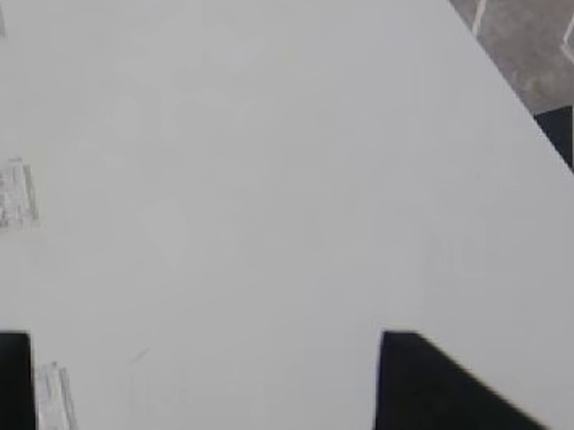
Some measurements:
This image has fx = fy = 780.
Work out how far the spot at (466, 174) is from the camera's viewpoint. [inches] 16.4
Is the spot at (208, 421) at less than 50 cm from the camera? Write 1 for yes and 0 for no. 1
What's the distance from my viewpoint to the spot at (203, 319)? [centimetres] 35.9
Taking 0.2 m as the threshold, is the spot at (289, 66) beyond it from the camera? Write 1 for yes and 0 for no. 1
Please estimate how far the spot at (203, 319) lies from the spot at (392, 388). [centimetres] 25.3
